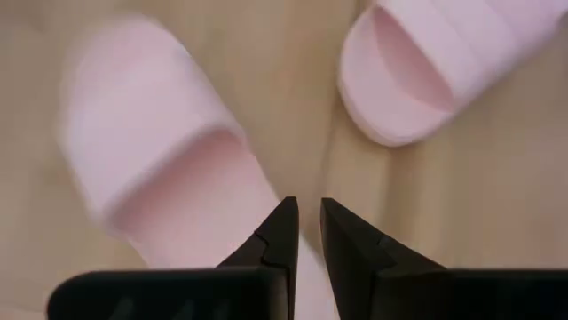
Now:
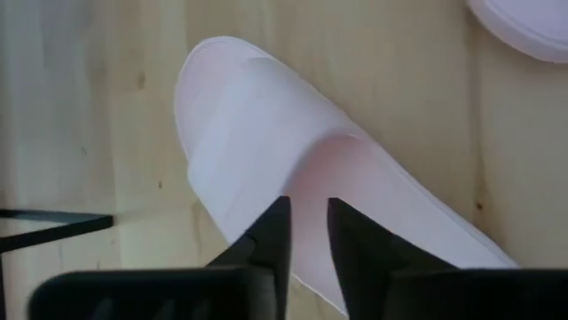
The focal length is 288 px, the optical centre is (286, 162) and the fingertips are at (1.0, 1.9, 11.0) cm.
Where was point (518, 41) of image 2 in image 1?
[363, 125]
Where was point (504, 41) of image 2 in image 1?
[355, 121]
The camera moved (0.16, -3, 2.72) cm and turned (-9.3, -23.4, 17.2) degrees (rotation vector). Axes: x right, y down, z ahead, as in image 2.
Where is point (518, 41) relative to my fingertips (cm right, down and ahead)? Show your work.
Match in image 1: (363, 125)
Lens distortion: small, but the parallax is too slight for a reliable depth
Depth by eye ~ 13.5 cm
Right of the camera ~ 11.1 cm
Down from the camera ~ -5.8 cm
Offset = (right, down, depth) - fingertips = (11.1, -5.8, 13.5) - (1.0, 1.9, 11.0) = (10.1, -7.7, 2.5) cm
Would the fingertips close on that exact spot? no
